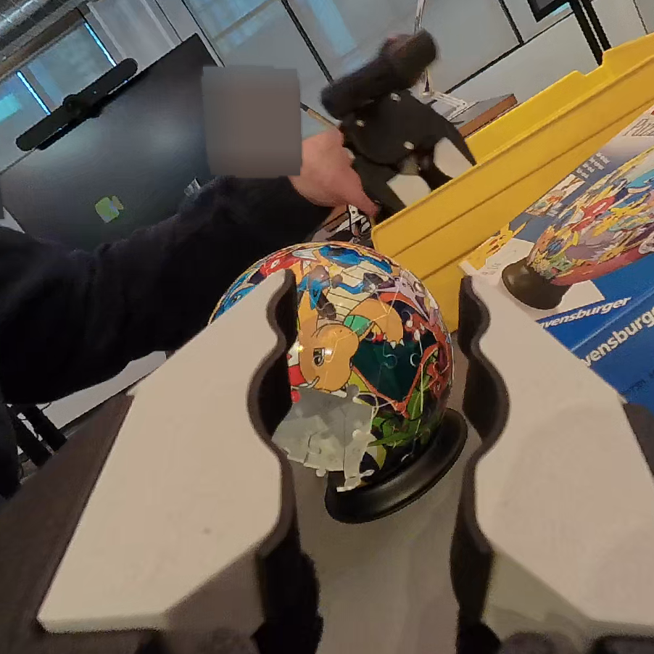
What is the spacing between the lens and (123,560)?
0.070m

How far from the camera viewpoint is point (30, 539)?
0.073 meters

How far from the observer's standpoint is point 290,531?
75mm

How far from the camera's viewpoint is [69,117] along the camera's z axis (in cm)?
369.6

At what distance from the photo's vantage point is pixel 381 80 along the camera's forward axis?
1.338 ft

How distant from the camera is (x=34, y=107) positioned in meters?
5.107
